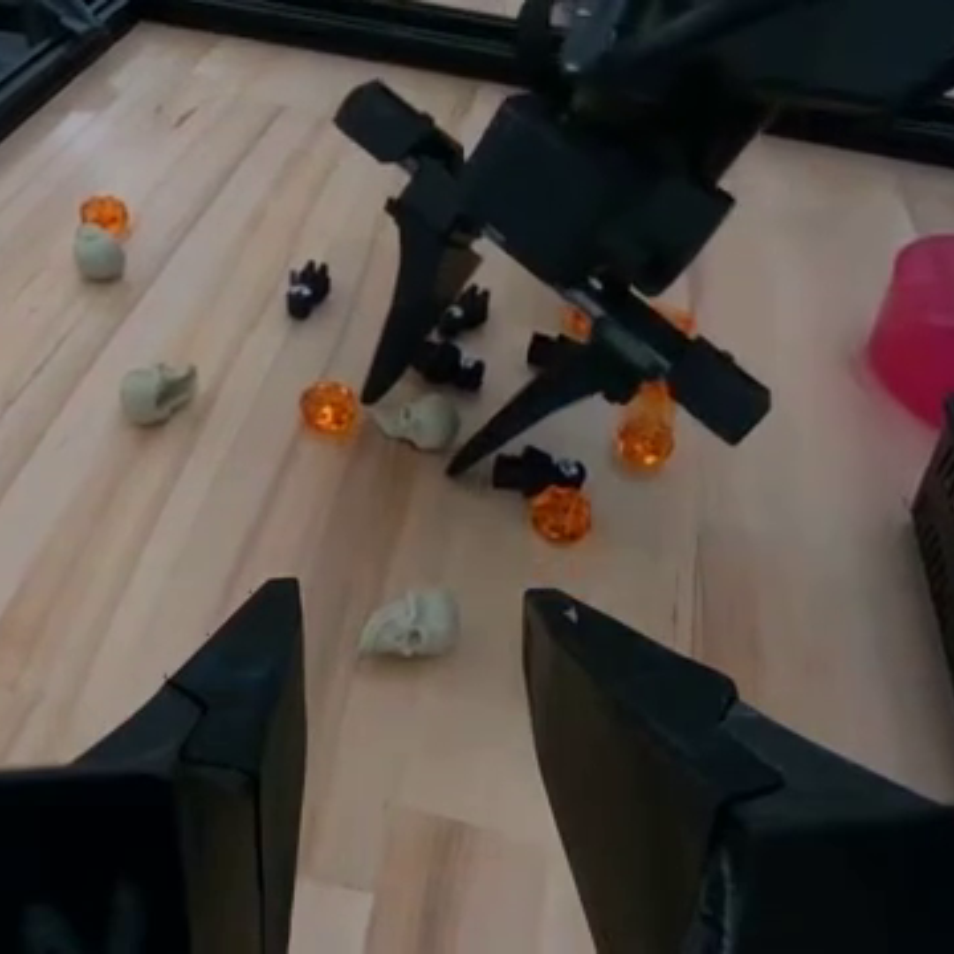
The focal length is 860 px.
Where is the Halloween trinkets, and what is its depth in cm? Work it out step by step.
Pixel: (412, 629)
Opposite edges: (367, 622), (457, 622)
Span in the image = 457 − 367 = 90 px
Physical span ≈ 2.9 cm
Distance = focal length × physical span / span in the image = 860 × 2.9 / 90 = 27.7 cm
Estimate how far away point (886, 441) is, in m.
0.373
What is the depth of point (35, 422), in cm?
33.5
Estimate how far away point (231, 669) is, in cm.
7.8
